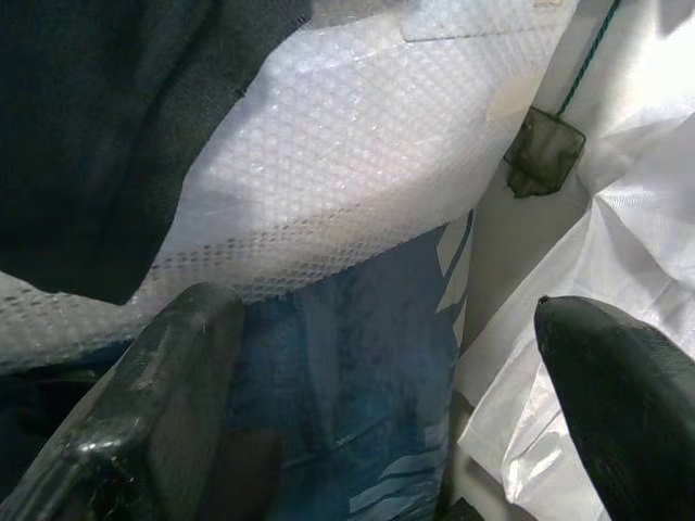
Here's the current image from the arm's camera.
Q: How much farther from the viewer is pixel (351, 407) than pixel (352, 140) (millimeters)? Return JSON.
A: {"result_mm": 173}
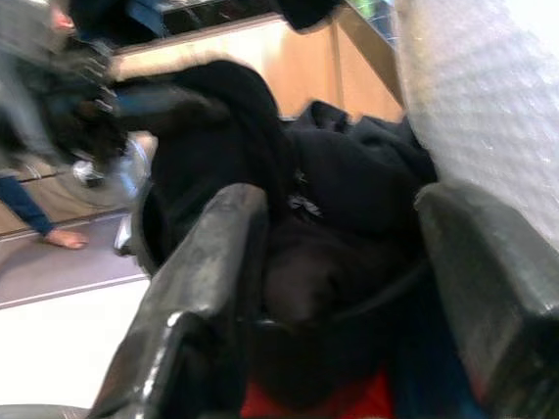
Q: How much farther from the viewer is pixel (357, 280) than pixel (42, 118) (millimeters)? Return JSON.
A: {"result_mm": 53}
